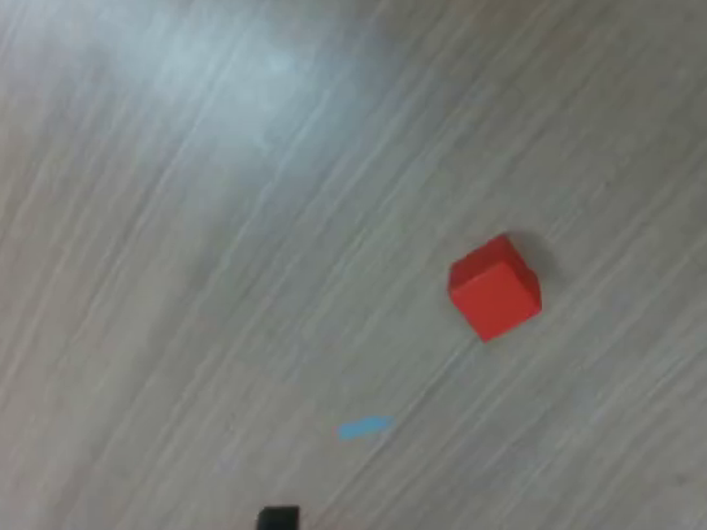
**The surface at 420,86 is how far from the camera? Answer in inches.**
approx. 11.3 in

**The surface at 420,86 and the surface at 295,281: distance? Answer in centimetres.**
approx. 9.7 cm

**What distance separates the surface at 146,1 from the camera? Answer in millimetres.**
approx. 292 mm

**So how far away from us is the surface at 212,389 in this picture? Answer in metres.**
approx. 0.362 m

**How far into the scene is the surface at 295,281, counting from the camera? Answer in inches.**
approx. 13.0 in

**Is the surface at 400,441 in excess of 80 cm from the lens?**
no

